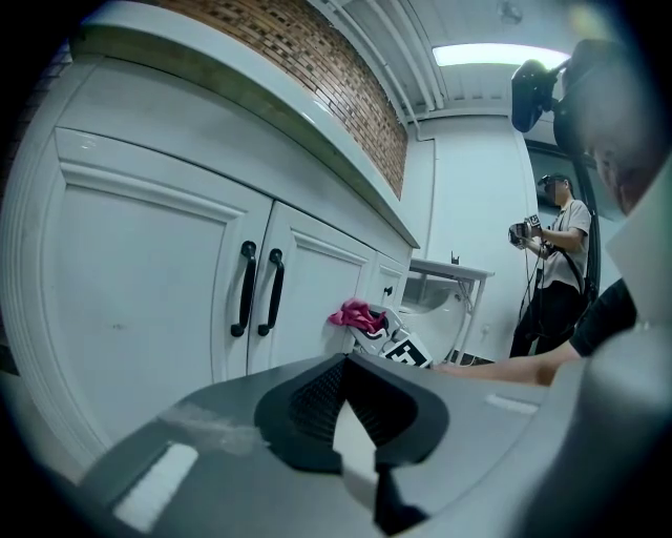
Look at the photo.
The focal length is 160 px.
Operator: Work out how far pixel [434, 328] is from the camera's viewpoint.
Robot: 792 mm
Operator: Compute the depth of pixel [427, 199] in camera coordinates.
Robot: 1465 mm
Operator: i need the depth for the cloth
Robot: 318 mm
